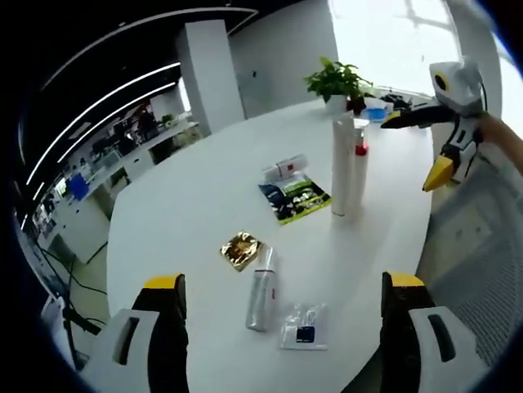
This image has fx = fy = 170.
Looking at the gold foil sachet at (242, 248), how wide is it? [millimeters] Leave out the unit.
61

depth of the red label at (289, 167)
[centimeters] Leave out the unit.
44.1

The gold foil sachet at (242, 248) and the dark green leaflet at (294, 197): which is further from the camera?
dark green leaflet

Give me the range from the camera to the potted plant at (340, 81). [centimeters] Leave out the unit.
77.9

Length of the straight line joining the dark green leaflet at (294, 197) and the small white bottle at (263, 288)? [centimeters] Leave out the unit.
20.9

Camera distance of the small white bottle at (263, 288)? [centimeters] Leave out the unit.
19.8

